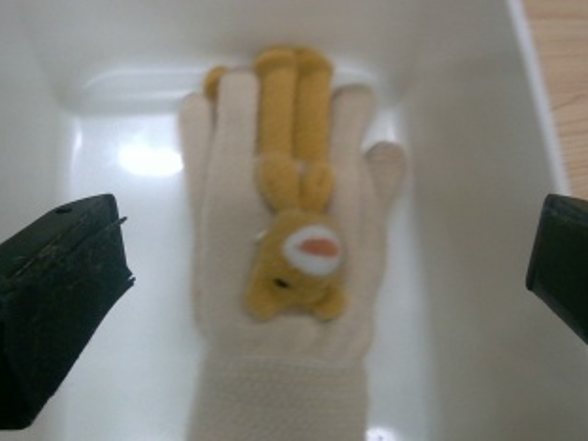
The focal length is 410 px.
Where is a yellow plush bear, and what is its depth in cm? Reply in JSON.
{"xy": [296, 276], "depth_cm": 14.8}
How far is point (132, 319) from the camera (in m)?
0.192
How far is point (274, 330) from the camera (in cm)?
15.6
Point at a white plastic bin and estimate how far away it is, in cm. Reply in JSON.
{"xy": [49, 74], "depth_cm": 19.4}
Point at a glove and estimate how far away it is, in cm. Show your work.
Pixel: (276, 163)
Endpoints: (195, 244), (385, 244)
Span in the image = 385 − 195 = 190 px
Real span ≈ 8.5 cm
Depth = focal length × real span ÷ span in the image = 410 × 8.5 ÷ 190 = 18.3 cm
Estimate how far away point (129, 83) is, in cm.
21.5
